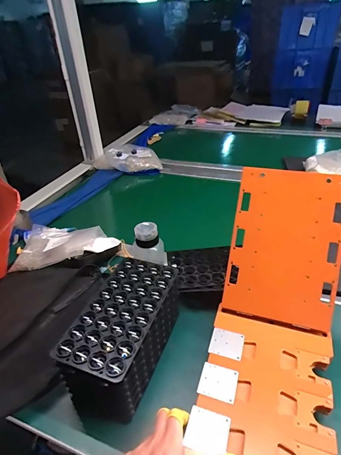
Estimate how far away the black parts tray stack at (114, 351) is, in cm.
43.4
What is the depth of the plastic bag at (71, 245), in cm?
66.2
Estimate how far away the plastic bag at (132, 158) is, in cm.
108.3
